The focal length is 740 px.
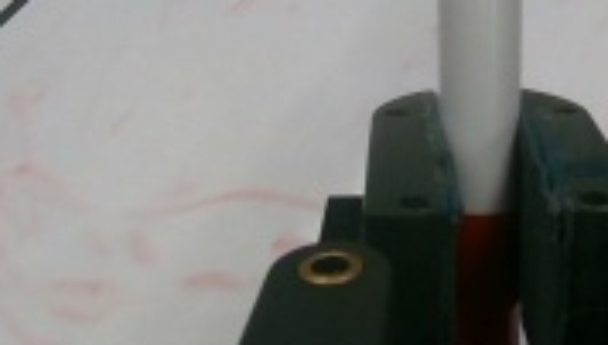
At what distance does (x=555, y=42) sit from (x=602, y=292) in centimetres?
9.5

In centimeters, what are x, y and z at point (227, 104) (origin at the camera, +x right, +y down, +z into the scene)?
(-1.5, -1.4, 16.4)

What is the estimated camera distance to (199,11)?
0.186m

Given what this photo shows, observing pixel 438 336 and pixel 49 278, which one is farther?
pixel 49 278

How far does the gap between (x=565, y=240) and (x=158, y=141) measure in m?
0.103

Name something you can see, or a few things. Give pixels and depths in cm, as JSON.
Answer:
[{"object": "marker", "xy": [476, 15], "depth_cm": 8.7}]

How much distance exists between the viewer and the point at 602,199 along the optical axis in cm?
7.7

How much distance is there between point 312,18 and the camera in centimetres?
17.7

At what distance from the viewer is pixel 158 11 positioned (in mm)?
189

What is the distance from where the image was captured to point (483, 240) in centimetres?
9.3

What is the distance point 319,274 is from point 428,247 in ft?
0.043

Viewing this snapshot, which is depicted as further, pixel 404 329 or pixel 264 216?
pixel 264 216

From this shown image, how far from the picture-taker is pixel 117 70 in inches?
7.00

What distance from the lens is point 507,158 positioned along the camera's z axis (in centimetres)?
9.2

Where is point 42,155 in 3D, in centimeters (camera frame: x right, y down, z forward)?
(-5.3, -0.3, 16.5)

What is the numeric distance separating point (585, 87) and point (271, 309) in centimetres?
10.5

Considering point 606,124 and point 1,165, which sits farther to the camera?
point 1,165

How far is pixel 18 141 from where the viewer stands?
16.8 cm
